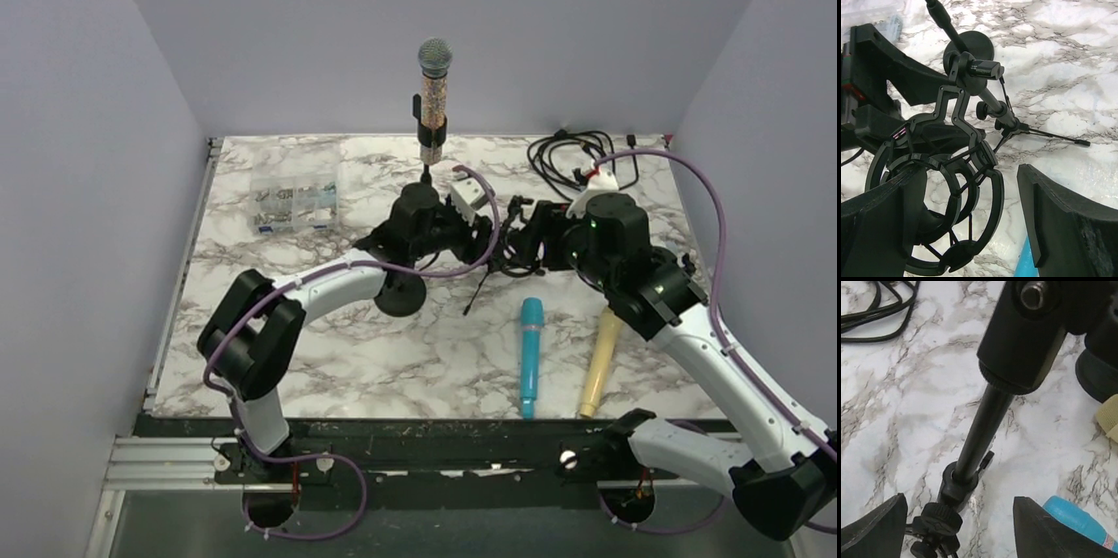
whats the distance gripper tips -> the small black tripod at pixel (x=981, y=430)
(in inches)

Close to 1.5 in.

